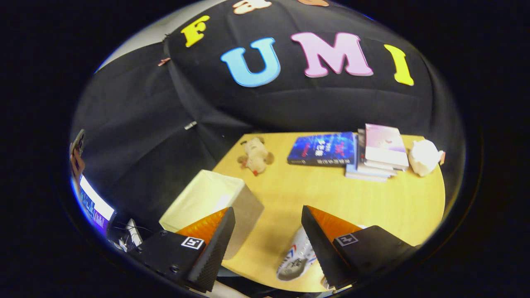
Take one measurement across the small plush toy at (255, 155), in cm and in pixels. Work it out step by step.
Real size ~ 13.5 cm
Opposite edges: (241, 164), (266, 149)
Apparent size = sqrt((266 - 241)**2 + (164 - 149)**2) = 29 px
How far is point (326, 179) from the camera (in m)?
0.436
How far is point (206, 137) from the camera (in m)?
1.051
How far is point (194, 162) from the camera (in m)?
0.980
